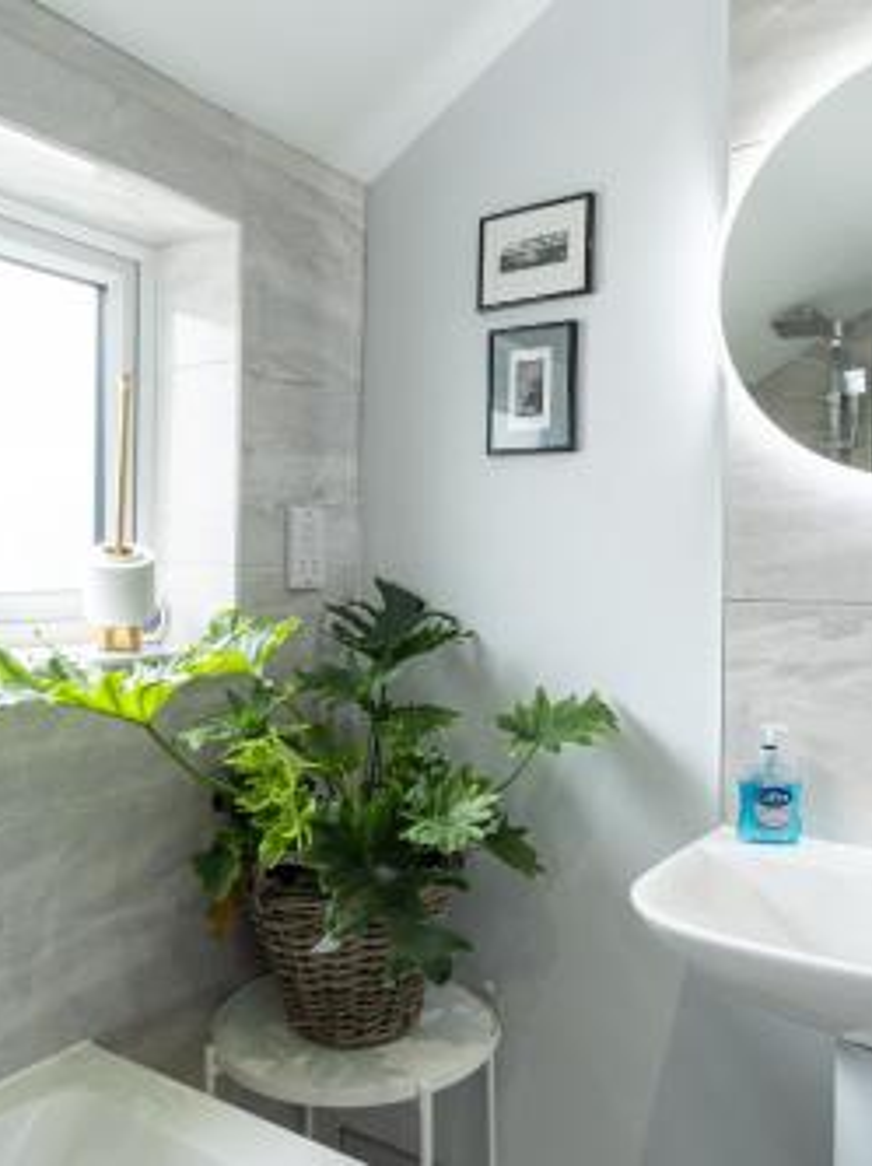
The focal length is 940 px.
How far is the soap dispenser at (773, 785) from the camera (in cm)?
131.4
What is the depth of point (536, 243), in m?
1.59
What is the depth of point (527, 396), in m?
1.61
